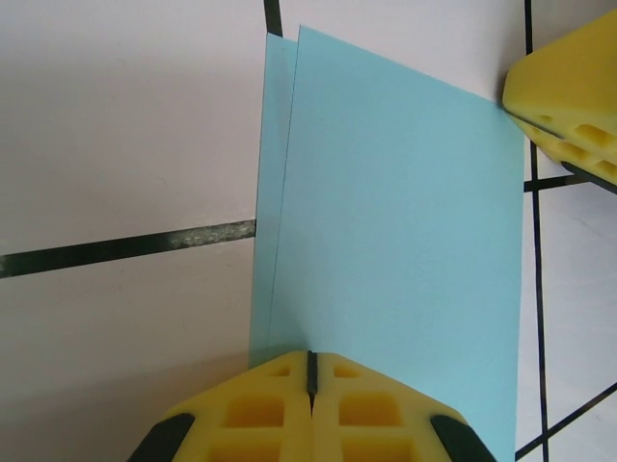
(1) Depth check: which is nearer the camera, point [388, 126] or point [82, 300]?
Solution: Point [82, 300].
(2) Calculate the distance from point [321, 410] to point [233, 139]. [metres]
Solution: ~0.058 m.
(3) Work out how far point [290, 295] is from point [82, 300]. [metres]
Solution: ~0.044 m.
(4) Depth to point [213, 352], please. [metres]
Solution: ~0.085 m.
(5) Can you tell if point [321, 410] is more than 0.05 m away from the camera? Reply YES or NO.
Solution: YES.
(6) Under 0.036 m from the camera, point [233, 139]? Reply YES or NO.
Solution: NO.
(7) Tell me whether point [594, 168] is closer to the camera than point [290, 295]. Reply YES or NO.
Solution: NO.
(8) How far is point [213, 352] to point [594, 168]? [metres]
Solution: ~0.136 m.
